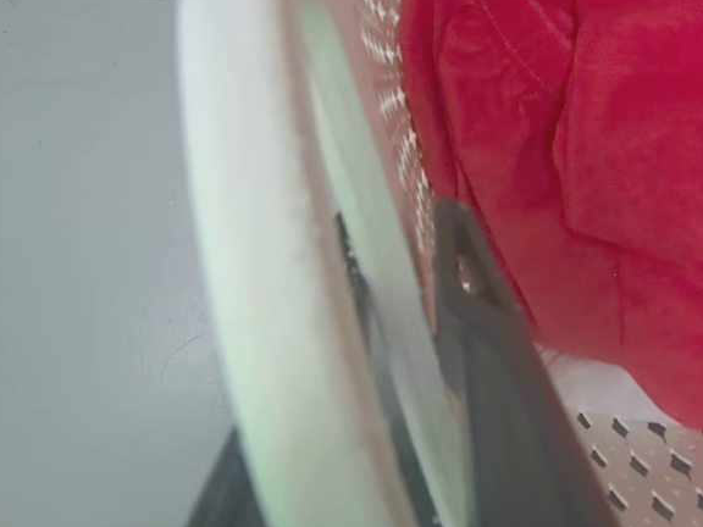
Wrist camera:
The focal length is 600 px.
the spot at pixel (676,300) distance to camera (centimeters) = 15.4
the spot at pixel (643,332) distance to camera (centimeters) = 15.9
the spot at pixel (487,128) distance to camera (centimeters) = 16.5
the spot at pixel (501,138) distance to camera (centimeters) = 16.4
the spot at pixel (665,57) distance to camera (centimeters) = 14.4
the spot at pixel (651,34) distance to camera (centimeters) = 14.4
